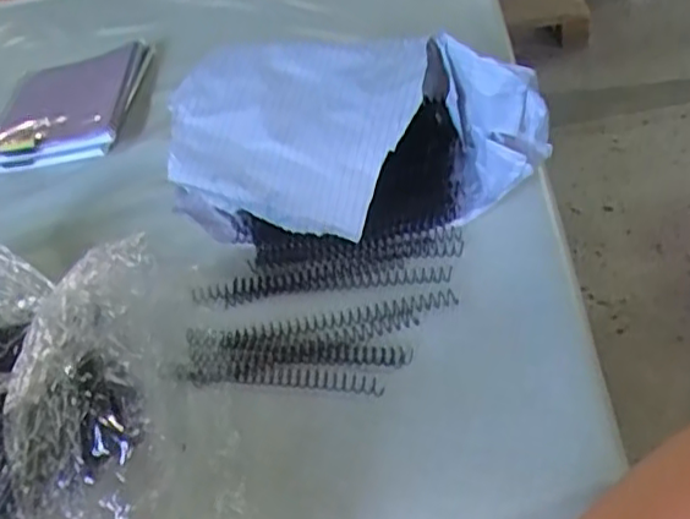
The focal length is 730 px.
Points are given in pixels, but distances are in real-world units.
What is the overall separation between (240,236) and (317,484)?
0.748ft

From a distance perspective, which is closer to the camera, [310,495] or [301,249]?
[310,495]

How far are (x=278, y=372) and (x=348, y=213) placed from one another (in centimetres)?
12.4

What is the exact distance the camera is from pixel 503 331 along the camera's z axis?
0.476 meters

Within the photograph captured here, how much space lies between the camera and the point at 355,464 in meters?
0.436

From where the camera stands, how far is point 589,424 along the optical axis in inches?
16.19

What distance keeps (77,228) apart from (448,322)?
1.176ft

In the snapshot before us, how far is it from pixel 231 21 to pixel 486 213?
0.637m

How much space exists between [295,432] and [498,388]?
0.128 metres

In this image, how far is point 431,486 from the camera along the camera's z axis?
41.5cm

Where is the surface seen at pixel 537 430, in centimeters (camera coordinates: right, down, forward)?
(11.1, 9.8, 42.1)

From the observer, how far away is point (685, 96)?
2.105 metres

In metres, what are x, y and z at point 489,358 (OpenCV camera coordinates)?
(0.091, 0.062, 0.461)

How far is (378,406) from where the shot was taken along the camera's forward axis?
456 millimetres

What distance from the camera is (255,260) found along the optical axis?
0.567 meters

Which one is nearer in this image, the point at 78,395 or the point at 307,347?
the point at 78,395

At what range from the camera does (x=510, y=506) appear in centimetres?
39.5

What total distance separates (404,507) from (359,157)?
241 mm

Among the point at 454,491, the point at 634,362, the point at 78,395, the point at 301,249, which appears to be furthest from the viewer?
the point at 634,362

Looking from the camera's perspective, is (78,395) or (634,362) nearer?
(78,395)

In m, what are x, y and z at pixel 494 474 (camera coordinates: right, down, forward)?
(0.084, 0.121, 0.411)

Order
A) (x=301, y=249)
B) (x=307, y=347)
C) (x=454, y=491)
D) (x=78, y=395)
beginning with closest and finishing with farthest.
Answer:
(x=78, y=395)
(x=454, y=491)
(x=307, y=347)
(x=301, y=249)

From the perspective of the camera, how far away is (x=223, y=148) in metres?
0.537
